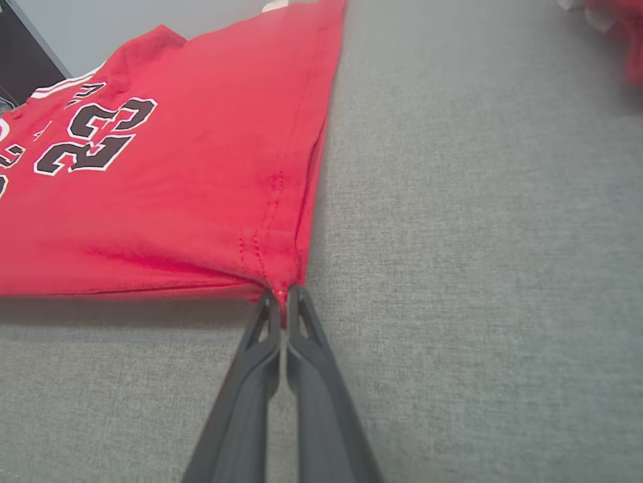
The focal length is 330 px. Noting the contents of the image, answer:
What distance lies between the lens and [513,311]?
114 mm

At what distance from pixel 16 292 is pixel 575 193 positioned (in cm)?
24.9

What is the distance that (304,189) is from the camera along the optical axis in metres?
0.152

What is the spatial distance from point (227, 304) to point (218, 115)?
0.136 metres

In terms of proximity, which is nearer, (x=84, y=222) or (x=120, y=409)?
(x=120, y=409)

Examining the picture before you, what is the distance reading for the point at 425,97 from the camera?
18.0 centimetres

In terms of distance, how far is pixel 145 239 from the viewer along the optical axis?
0.144 metres

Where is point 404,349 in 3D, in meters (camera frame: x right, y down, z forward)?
(0.028, 0.037, 0.115)

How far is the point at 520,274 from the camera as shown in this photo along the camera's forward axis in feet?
0.393

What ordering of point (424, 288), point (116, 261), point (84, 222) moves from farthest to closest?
point (84, 222) > point (116, 261) > point (424, 288)

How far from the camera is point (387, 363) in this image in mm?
113

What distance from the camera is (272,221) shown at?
145 millimetres

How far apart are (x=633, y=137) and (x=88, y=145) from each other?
0.307 meters

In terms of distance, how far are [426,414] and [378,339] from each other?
0.028 metres

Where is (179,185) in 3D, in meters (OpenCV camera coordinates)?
(-0.078, -0.031, 0.176)

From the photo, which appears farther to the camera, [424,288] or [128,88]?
[128,88]

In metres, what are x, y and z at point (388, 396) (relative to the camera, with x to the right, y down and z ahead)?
(0.022, 0.051, 0.108)

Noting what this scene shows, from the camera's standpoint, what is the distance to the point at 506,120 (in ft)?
0.522

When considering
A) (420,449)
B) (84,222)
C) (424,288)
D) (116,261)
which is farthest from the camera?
(84,222)

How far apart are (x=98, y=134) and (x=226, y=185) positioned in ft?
0.483

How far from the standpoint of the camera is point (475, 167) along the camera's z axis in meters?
0.147

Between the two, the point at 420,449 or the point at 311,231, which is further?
the point at 311,231

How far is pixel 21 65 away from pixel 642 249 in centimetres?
201.7
